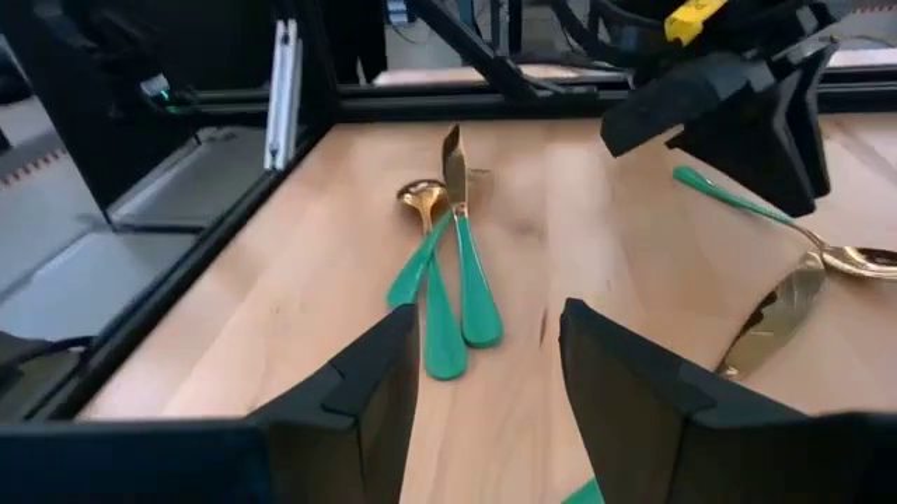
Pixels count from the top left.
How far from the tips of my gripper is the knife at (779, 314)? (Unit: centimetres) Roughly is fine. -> approximately 20 cm
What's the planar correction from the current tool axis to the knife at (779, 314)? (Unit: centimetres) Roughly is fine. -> 16 cm to the right, then 5 cm down
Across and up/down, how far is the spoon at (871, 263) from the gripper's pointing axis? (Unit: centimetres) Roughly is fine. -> 23 cm to the right, then 4 cm down
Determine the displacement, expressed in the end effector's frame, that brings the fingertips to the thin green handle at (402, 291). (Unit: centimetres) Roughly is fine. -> 4 cm to the left, then 6 cm down, then 15 cm forward
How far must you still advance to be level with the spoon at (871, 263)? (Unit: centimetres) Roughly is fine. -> approximately 14 cm
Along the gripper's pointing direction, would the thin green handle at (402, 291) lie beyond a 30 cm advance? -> no
